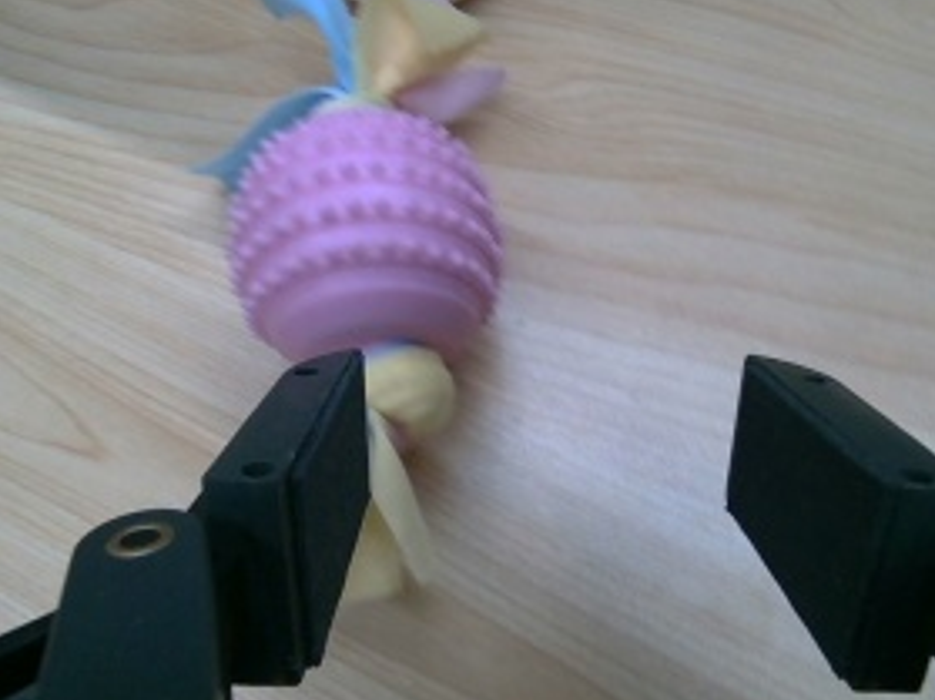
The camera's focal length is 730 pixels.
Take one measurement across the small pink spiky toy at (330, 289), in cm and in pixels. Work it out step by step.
True size ≈ 5.1 cm
Opposite edges: (236, 289), (497, 289)
Size in the image = 497 - 236 = 261 px
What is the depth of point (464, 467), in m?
0.165
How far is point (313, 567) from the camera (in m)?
0.077
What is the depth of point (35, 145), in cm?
20.9
